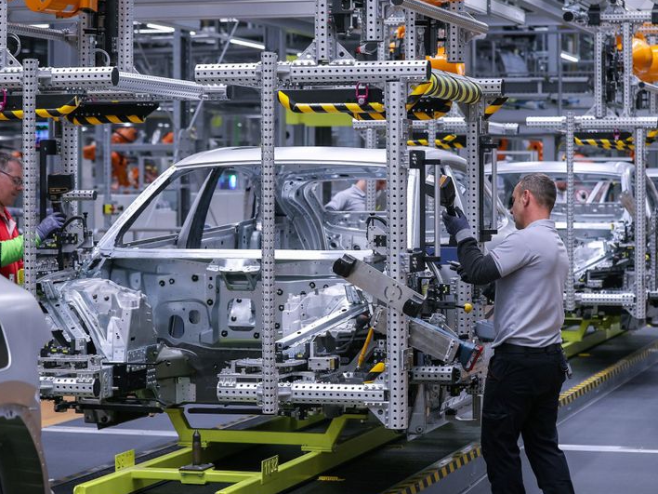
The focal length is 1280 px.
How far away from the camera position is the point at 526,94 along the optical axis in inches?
821

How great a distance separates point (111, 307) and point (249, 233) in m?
1.66

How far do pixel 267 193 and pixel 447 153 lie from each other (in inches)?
78.7

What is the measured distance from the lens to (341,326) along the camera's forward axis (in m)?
6.51

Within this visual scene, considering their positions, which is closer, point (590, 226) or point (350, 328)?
point (350, 328)

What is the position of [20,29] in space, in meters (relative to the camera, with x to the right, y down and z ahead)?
(-1.70, -1.20, 7.12)

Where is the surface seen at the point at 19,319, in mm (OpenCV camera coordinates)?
(-877, 206, 3644)

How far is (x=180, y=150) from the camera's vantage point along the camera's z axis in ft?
47.9

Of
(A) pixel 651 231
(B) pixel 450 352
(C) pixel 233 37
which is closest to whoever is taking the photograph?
(B) pixel 450 352

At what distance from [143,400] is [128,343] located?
0.33 meters

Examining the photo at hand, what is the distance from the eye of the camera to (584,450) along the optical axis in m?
8.75

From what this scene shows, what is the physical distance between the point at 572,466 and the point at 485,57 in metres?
16.2

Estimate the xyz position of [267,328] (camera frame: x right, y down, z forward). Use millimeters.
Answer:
(-288, 381, 5984)

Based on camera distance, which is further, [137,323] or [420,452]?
[420,452]

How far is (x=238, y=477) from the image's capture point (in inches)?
269

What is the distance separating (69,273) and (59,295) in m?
0.41

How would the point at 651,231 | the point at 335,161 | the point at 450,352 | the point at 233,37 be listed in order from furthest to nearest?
the point at 233,37
the point at 651,231
the point at 335,161
the point at 450,352

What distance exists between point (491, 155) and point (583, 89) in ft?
43.1

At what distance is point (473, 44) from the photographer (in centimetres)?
1871

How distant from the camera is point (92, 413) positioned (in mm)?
6942

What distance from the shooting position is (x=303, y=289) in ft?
23.1

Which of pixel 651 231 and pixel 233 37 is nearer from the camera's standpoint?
pixel 651 231

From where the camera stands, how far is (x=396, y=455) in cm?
812
